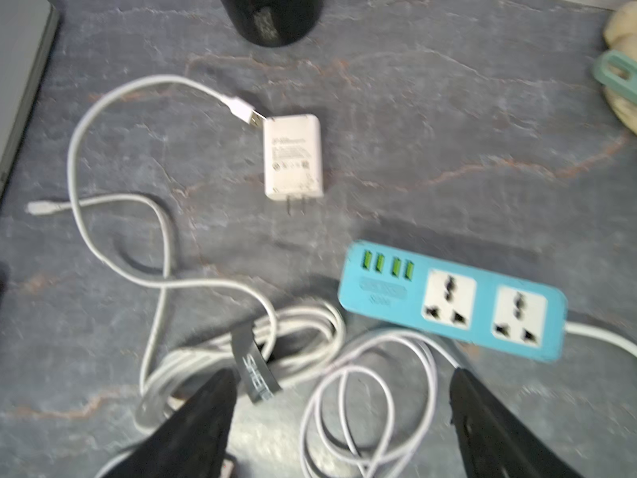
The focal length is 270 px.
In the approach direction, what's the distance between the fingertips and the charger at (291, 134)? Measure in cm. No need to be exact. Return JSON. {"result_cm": 17}
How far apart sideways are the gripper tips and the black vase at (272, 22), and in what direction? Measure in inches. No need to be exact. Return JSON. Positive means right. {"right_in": -2}
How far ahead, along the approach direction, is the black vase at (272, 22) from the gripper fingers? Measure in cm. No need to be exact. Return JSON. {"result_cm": 22}
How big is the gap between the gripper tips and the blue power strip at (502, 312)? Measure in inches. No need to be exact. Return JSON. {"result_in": 6}
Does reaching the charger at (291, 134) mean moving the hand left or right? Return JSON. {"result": "left"}
